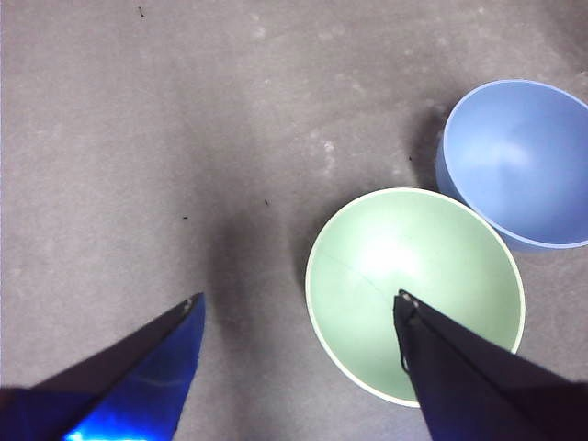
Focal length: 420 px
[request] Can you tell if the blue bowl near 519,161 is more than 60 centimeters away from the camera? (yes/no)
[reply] no
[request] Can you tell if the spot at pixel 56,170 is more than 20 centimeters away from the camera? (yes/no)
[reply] yes
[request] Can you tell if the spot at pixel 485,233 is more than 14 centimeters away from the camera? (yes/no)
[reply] yes
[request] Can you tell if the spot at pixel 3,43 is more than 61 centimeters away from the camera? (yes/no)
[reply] no
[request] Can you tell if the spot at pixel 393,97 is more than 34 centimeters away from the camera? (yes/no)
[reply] yes
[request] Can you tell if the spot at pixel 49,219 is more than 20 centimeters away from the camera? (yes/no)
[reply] yes
